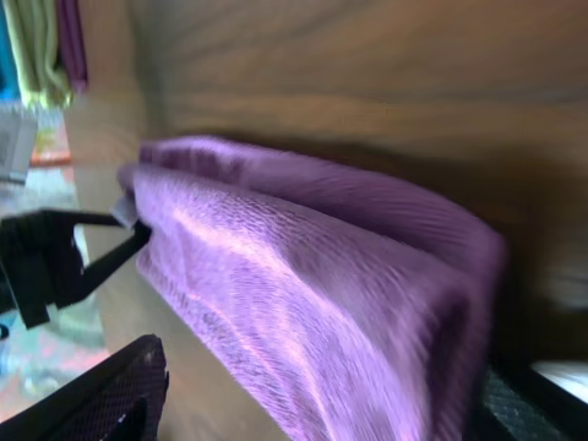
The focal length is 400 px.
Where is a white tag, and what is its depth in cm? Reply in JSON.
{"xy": [12, 129], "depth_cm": 24.7}
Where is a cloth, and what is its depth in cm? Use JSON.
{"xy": [324, 268], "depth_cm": 9.6}
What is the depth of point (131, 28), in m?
0.268
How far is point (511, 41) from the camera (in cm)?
7.2
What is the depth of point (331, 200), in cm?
11.5
